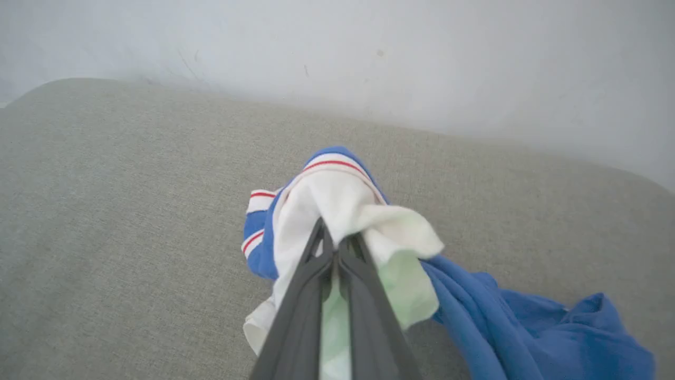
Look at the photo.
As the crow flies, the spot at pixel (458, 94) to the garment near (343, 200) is 0.39 meters.
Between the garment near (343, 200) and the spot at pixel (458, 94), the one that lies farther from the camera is the spot at pixel (458, 94).
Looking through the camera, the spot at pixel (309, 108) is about 0.52 meters away.
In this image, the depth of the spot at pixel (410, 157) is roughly 0.33 meters.
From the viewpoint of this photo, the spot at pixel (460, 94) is 0.40 meters away.
